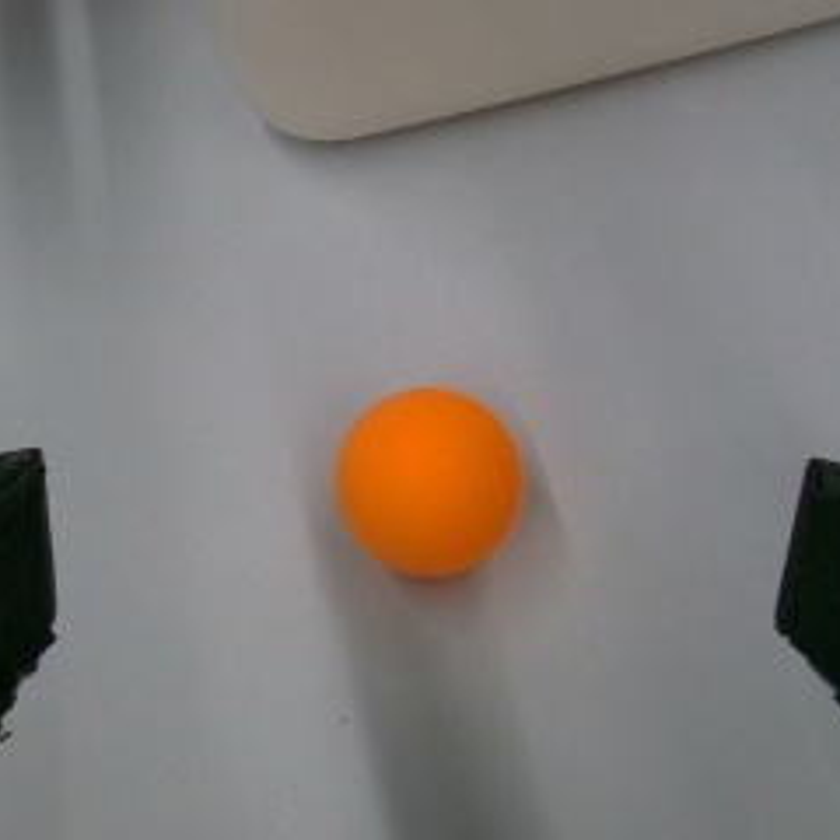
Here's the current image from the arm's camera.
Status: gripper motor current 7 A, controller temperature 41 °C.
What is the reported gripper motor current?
The current is 7 A.
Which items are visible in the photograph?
An orange ball, two dark gripper fingers and part of a beige, flat-looking object are visible.
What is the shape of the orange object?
The orange object is round.
To grasp the orange ball seen at 428,481, what opening width is needed in inches?
A grasp on the orange ball seen at 428,481 requires a jaw opening of about 1.5 in.
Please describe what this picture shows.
The picture shows an orange ball resting on a pale grey surface between two dark gripper fingers, with part of a beige object with a rounded corner at the top.
